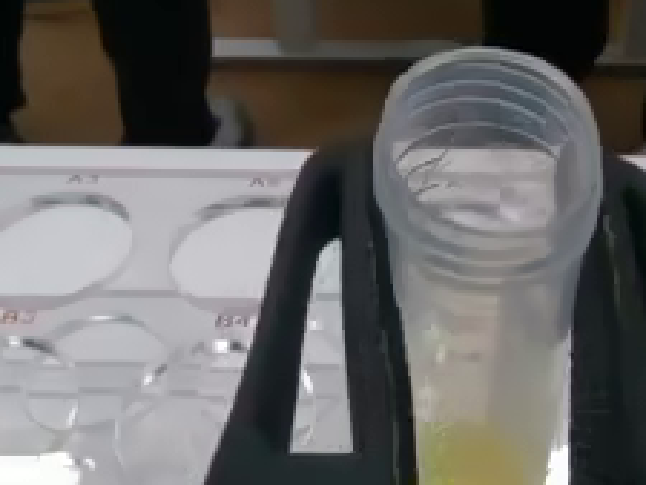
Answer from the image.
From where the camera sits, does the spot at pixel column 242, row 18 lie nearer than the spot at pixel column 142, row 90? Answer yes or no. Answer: No.
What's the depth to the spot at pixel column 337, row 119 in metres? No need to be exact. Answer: 1.6m.
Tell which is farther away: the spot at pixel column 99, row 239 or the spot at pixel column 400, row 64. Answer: The spot at pixel column 400, row 64.
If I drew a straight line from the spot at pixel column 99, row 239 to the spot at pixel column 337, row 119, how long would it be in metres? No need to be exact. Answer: 1.3m.
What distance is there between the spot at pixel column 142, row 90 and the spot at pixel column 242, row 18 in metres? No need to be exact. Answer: 0.6m.
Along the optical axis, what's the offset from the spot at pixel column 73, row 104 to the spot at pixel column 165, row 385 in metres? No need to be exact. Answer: -1.4m.
